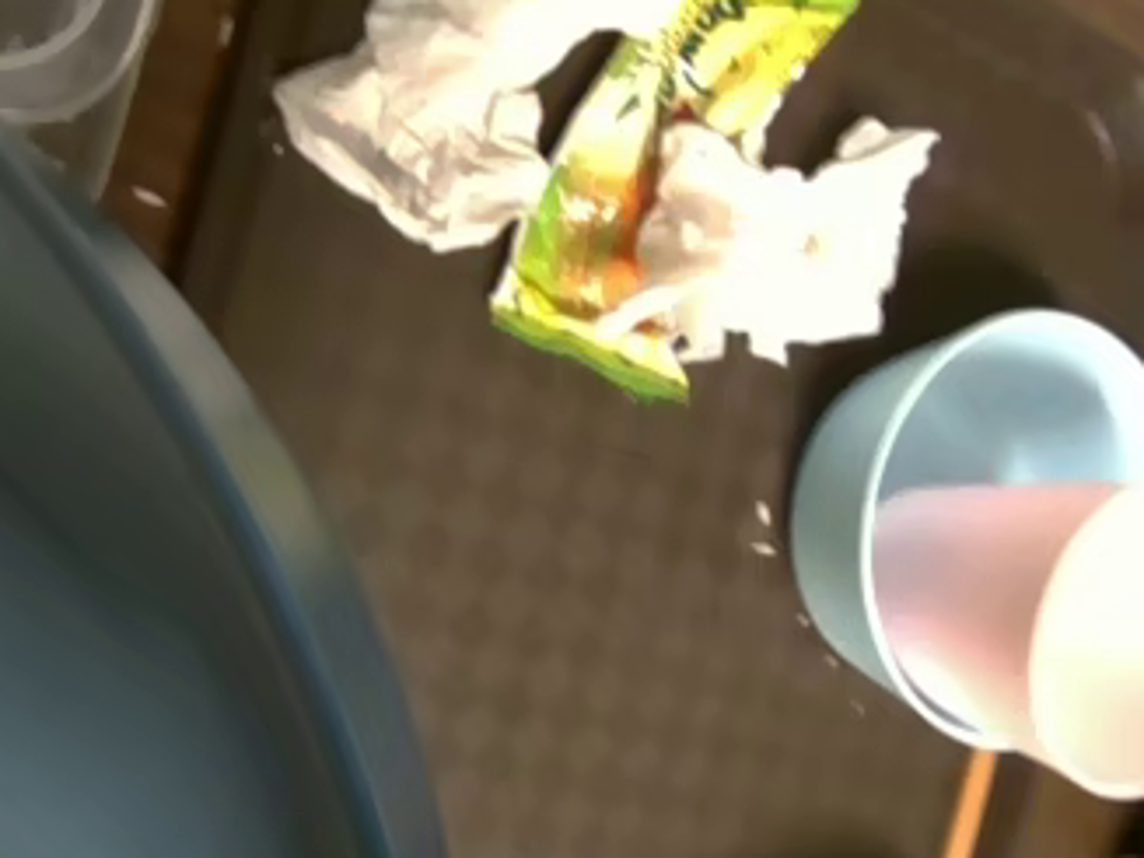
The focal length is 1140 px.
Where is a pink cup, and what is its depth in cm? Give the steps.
Pixel: (1068, 590)
Endpoints: (1068, 485), (1068, 775)
Span in the image = 775 - 485 = 290 px
Real span ~ 6.9 cm
Distance = focal length * real span / span in the image = 1140 * 6.9 / 290 = 27.1 cm
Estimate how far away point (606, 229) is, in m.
0.288
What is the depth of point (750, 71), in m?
0.290
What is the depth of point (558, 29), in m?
0.260
